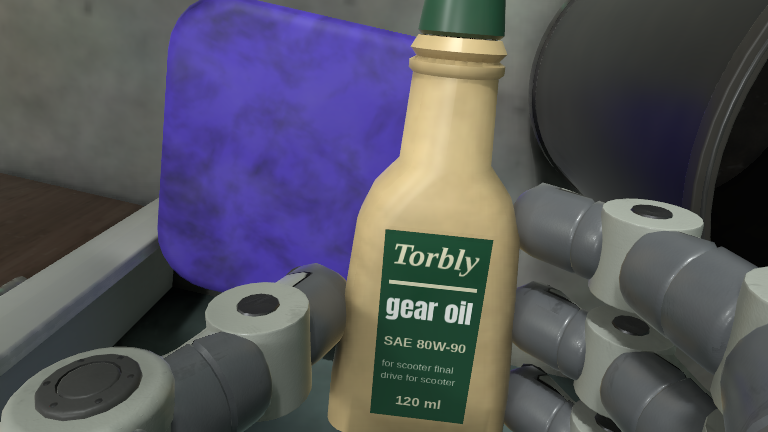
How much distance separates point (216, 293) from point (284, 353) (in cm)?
54.8

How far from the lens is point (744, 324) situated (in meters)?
0.083

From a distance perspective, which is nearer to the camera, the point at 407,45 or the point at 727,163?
the point at 407,45

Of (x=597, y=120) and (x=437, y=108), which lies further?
(x=597, y=120)

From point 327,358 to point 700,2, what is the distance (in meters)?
0.472

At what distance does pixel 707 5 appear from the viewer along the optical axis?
0.226 meters

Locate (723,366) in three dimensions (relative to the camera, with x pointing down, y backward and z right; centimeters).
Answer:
(2.6, -8.8, 5.9)

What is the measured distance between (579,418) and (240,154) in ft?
1.171

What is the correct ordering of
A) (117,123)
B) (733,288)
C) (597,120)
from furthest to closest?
1. (117,123)
2. (597,120)
3. (733,288)

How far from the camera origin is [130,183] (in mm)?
593

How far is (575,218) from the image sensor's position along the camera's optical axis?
125mm

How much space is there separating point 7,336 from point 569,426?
0.352m

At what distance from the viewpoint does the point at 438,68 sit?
4.75 inches

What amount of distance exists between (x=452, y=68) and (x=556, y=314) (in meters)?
0.071

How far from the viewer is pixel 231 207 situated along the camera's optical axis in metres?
0.450

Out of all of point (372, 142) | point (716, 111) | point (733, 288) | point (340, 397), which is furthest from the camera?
point (372, 142)

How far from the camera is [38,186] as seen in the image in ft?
1.902

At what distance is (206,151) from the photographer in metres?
0.433

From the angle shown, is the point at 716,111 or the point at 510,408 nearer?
the point at 510,408

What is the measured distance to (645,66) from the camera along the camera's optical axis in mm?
260

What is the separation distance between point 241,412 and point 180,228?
38.1 cm

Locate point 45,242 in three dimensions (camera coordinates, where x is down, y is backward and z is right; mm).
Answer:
(25, -475, -315)

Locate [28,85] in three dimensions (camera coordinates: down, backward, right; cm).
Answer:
(-14.4, -56.3, -39.2)
